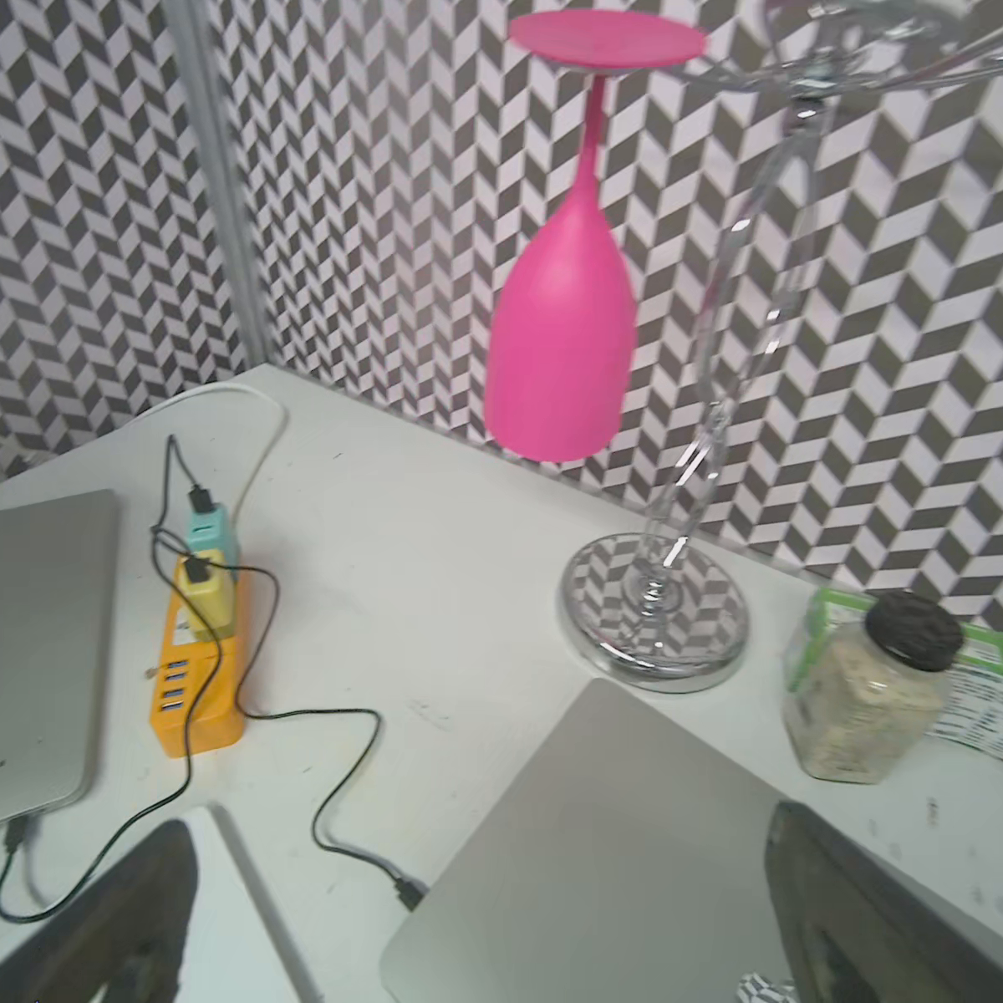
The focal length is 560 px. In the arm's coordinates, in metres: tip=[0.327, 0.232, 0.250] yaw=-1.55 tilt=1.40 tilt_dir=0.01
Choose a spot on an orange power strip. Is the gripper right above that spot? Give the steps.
Orange power strip: at (184, 653)
Where the gripper would land: below the image
Offset right in the image ≈ -0.159 m
Offset up in the image ≈ 0.210 m
Image right, in the arm's axes = (cos(yaw), sin(yaw)) = (cos(-1.55), sin(-1.55)) = (0.021, -1.000)
Image up, in the arm's axes = (-sin(yaw), cos(yaw)) = (1.000, 0.021)
Move = offset right × image right + offset up × image up = -0.159 × (0.021, -1.000) + 0.210 × (1.000, 0.021) = (0.207, 0.163) m
Target = tip + move = (0.327, 0.232) + (0.207, 0.163) = (0.534, 0.395) m
Distance to move = √(0.207² + 0.163²) = 0.263 m
Lined up (within 0.02 m)? 0.263 ≥ 0.02, so no
